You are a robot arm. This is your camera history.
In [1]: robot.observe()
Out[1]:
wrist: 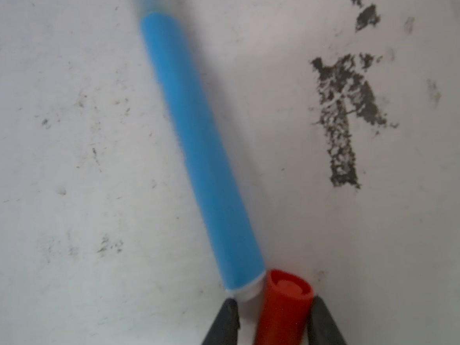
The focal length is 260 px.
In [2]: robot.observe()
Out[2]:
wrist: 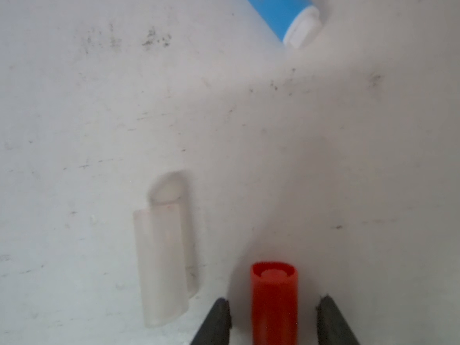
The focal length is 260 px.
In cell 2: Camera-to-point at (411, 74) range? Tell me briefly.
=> About 8 cm from the camera.
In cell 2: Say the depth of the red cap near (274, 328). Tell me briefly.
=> Depth: 9 cm.
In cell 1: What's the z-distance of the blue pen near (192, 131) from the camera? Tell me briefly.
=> Around 10 cm.
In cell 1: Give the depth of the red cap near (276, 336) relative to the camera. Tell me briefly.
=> It's about 9 cm away.
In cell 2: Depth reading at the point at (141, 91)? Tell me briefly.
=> The point at (141, 91) sits about 11 cm away.
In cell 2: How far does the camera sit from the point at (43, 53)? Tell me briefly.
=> That's 11 cm.
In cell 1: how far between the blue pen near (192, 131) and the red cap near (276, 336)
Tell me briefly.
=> Looks like 7 cm.
